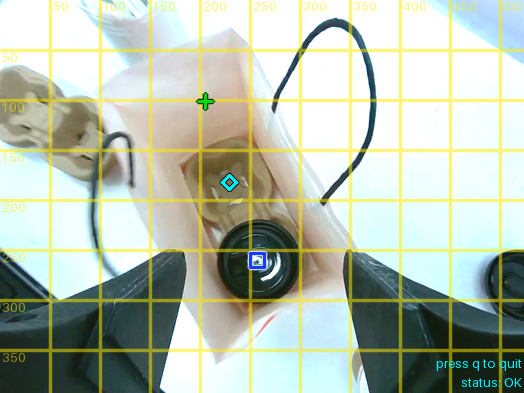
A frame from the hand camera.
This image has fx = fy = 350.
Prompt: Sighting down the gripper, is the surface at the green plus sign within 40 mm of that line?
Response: nope

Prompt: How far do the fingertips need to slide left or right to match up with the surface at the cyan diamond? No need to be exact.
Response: left by 48 mm

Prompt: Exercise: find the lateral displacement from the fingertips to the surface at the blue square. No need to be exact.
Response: left by 5 mm

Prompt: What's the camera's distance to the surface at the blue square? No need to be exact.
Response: 356 mm

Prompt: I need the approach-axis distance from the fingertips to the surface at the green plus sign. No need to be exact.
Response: 201 mm

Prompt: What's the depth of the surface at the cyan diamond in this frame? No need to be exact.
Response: 498 mm

